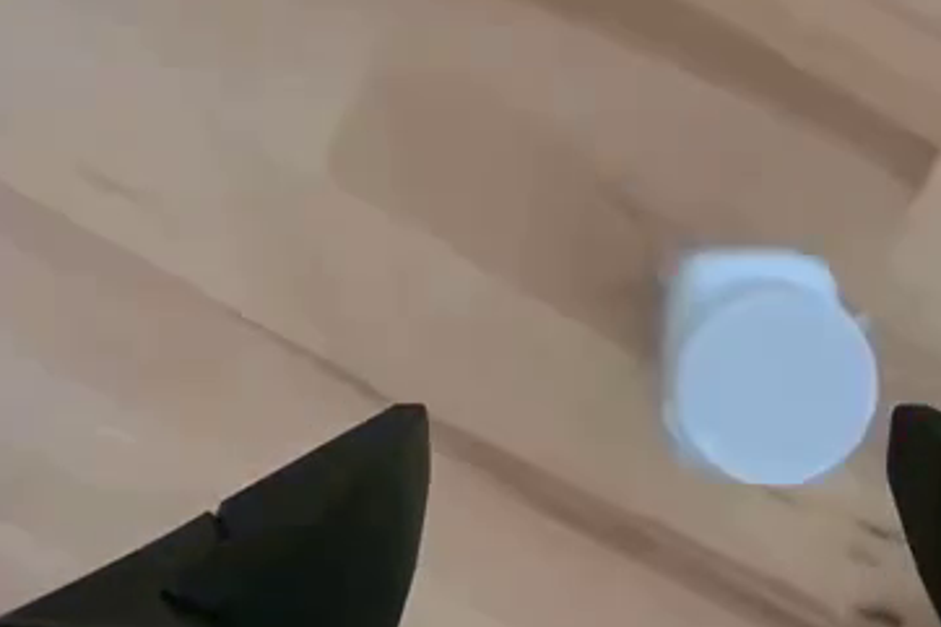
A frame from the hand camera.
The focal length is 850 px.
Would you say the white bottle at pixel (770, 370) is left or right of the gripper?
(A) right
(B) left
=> (A) right
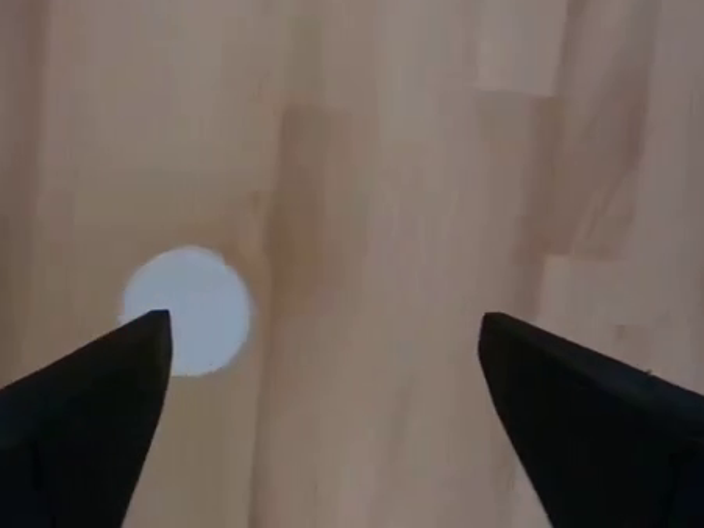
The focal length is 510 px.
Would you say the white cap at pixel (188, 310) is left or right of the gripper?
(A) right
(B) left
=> (B) left
